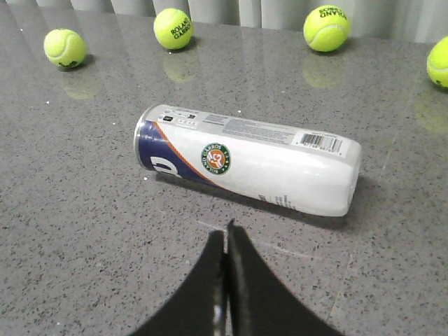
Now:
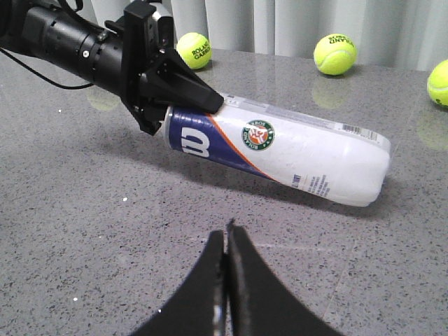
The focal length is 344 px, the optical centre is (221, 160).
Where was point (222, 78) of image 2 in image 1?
[205, 60]
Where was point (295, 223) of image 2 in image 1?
[286, 236]
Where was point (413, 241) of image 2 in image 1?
[412, 253]
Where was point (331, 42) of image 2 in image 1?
[322, 16]
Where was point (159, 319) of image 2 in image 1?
on the gripper
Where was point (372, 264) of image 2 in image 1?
[369, 281]
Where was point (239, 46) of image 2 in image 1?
[223, 18]
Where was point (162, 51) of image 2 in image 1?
moved
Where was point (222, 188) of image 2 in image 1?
[208, 196]
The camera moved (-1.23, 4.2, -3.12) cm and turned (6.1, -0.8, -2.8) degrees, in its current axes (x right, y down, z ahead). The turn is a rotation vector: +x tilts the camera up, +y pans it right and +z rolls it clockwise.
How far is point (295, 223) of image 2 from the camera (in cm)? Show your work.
Same point in image 1: (286, 236)
Lens distortion: small
Corrected for the turn = (286, 236) rotated by (-6.1, 0.8, 2.8) degrees = (288, 279)
Disparity in y = 279 − 223 = 56 px
Pixels from centre = 279 − 160 = 119 px
Depth = (focal length × move down − pixels from centre × move ahead) ÷ disparity = (344 × 4.2 − 119 × (-3.12)) ÷ 56 = (1444.8 − (-371.28)) ÷ 56 = 1816.08 ÷ 56 = 32.4 cm
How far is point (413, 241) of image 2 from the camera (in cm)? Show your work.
Same point in image 1: (412, 253)
Lens distortion: small
Corrected for the turn = (412, 253) rotated by (-6.1, 0.8, 2.8) degrees = (420, 304)
Disparity in y = 304 − 241 = 63 px
Pixels from centre = 304 − 160 = 144 px
Depth = (focal length × move down − pixels from centre × move ahead) ÷ disparity = (344 × 4.2 − 144 × (-3.12)) ÷ 63 = (1444.8 − (-449.28)) ÷ 63 = 1894.08 ÷ 63 = 30.1 cm
